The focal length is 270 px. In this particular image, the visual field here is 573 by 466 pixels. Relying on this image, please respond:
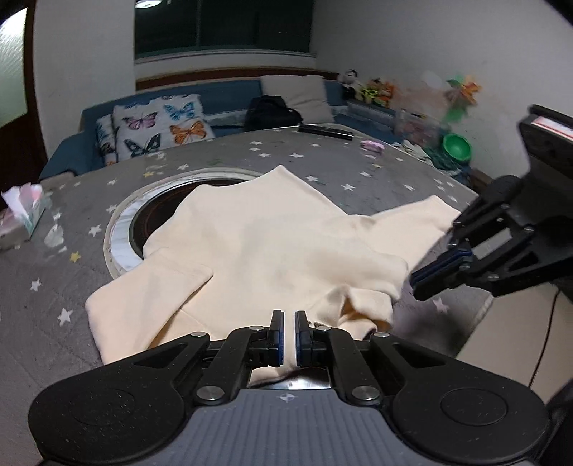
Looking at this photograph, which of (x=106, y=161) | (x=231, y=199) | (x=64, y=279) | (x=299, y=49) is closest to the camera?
(x=64, y=279)

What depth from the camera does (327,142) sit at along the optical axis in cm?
66.1

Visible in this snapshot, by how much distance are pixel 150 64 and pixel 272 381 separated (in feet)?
8.303

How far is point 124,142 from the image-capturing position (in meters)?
1.192

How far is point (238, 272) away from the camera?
11.32 inches

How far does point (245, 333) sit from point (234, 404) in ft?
0.169

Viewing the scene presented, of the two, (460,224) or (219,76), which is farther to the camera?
(219,76)

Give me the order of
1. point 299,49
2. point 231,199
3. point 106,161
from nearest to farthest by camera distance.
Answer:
1. point 231,199
2. point 106,161
3. point 299,49

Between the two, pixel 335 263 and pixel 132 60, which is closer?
pixel 335 263

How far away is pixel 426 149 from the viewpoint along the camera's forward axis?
1.600m

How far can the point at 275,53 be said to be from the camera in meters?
2.240

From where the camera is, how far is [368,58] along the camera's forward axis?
1983 mm

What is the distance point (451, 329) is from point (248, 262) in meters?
0.242

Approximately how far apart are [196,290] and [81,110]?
1939 mm

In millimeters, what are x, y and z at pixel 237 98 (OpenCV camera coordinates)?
(-384, -1155, 1731)

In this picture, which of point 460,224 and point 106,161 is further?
point 106,161

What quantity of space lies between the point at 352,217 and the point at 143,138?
139.2cm

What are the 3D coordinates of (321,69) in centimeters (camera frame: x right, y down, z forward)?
(38.0, -210.8, 252.9)

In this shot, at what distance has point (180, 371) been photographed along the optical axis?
0.067 meters

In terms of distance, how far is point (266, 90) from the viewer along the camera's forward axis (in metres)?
1.784

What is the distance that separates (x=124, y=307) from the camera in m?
0.212

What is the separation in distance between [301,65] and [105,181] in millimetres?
2883

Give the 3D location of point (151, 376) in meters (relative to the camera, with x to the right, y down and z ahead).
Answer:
(-0.038, 0.034, 0.061)
